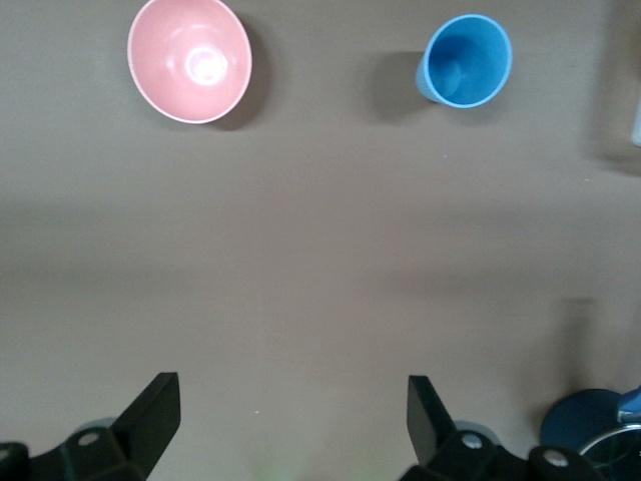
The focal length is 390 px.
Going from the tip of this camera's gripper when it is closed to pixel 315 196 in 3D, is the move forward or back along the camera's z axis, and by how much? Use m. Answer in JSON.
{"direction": "forward", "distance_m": 0.350}

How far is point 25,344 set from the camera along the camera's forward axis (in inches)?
22.99

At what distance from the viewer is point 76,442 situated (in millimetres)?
102

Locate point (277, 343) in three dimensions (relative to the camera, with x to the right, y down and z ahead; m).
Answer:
(-0.067, 0.150, 0.574)

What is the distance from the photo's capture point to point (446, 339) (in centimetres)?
56.6

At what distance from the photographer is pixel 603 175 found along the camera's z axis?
498mm

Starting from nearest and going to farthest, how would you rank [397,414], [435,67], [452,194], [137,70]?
[137,70] < [435,67] < [452,194] < [397,414]

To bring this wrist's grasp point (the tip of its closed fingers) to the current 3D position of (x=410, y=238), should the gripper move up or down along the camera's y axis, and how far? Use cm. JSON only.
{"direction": "up", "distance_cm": 6.4}

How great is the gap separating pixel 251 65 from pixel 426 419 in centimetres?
45.8

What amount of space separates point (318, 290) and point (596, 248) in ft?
1.26

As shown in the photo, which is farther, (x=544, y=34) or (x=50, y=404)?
(x=50, y=404)

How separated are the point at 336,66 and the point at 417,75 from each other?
3.85 inches

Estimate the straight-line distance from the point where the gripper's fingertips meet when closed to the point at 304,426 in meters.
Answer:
0.51

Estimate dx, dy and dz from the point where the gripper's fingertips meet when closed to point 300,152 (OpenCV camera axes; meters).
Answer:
(-0.018, -0.174, 0.334)

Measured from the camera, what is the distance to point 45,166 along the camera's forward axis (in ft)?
1.67

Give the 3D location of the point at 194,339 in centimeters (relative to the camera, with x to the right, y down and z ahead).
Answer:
(-19.1, 14.4, 57.5)

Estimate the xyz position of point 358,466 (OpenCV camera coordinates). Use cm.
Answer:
(5.8, 37.1, 63.6)

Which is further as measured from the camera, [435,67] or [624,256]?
[624,256]

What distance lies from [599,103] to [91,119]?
0.64m

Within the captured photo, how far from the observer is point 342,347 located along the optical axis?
57.4 centimetres

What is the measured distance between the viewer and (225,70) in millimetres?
460

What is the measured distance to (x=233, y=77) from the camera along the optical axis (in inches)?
17.99

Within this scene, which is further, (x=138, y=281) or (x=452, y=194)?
(x=138, y=281)

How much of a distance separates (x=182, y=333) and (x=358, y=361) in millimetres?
264

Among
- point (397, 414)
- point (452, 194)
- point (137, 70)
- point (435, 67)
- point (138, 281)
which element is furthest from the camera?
point (397, 414)

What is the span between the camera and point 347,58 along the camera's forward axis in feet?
1.53

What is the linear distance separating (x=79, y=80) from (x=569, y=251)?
0.68 metres
